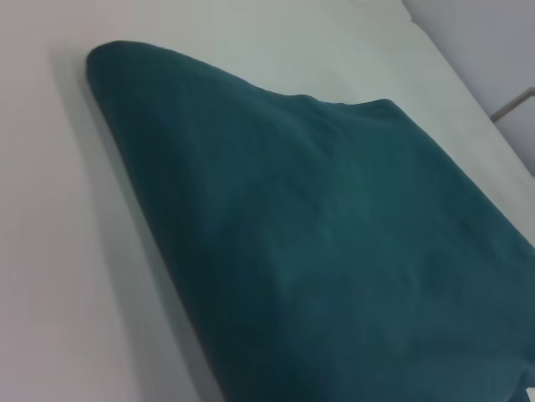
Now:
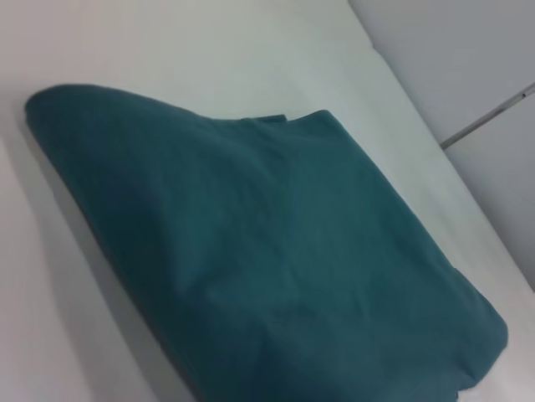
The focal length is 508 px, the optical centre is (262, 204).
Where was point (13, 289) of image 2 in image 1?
[38, 328]
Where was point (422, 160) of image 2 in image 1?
[472, 137]
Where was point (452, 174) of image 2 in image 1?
[506, 149]
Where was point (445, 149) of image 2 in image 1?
[495, 121]
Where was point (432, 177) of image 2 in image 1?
[484, 154]
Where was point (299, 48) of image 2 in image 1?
[332, 28]
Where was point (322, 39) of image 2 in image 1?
[356, 17]
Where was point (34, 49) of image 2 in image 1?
[50, 61]
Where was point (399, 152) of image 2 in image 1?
[446, 131]
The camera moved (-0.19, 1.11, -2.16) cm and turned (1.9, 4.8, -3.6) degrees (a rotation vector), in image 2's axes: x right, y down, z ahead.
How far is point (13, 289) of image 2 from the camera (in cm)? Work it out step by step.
Same point in image 1: (38, 328)
Lens distortion: small
With the camera's turn undone = (38, 328) rotated by (-1.9, -4.8, 3.6) degrees = (-26, 335)
Parallax in y = 335 - 289 = 46 px
Pixels from centre = 335 - 204 = 131 px
Depth = (focal length * move down - pixels from centre * move ahead) / parallax = (508 * 1.11 - 131 * (-2.16)) / 46 = (563.88 - (-282.96)) / 46 = 846.84 / 46 = 18.4 cm
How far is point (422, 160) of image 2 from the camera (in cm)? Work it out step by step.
Same point in image 1: (472, 137)
Lens distortion: small
With the camera's turn undone = (472, 137) rotated by (-1.9, -4.8, 3.6) degrees = (426, 167)
Parallax in y = 167 - 160 = 7 px, too small to triangulate
Depth by eye ~ 67.2 cm
